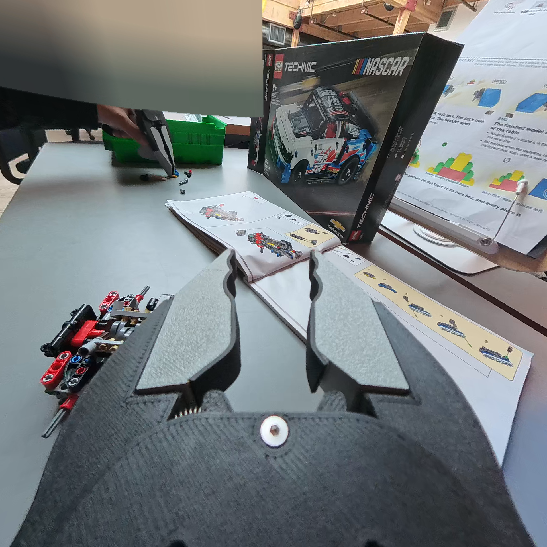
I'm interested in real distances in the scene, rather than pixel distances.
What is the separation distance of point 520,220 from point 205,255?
422mm

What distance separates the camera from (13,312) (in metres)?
0.214

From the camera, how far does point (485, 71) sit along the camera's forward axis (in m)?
0.349

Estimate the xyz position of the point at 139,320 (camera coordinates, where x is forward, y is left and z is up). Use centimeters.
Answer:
(19.4, 11.3, -4.0)

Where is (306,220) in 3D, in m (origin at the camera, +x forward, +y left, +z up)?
(0.429, -0.062, 0.099)

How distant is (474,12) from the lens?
459.0 cm

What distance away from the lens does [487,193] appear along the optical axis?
32.7cm

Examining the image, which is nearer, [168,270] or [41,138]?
[168,270]

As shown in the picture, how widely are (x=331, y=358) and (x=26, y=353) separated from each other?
0.823ft

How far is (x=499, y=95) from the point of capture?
1.095 ft

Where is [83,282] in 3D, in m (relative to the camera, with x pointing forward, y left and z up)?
(0.254, 0.210, -0.010)

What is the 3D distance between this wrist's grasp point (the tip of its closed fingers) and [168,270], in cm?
18.8

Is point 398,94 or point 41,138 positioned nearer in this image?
point 398,94

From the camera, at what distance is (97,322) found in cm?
18.8

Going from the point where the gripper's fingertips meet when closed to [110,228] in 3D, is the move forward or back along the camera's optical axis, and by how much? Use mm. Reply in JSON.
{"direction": "forward", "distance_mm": 192}

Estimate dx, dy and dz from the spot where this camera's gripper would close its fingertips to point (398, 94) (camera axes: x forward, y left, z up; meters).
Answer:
(0.122, -0.150, 0.200)

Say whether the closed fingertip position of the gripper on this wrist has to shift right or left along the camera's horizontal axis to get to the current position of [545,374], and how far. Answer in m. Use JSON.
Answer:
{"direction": "right", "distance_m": 0.286}

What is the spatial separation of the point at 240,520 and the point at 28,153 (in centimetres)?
169.0

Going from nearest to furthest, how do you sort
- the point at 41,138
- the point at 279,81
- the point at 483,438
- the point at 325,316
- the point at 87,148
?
the point at 483,438, the point at 325,316, the point at 279,81, the point at 87,148, the point at 41,138

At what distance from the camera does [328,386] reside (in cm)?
7.1

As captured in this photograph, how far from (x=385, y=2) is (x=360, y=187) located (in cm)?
731.9

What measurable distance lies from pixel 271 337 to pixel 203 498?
19.2 cm

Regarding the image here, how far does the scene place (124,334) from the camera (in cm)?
17.8

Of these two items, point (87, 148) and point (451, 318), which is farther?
point (87, 148)

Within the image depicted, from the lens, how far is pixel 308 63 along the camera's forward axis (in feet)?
1.342

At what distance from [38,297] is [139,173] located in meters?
0.401

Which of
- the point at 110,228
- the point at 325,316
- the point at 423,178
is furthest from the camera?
the point at 423,178
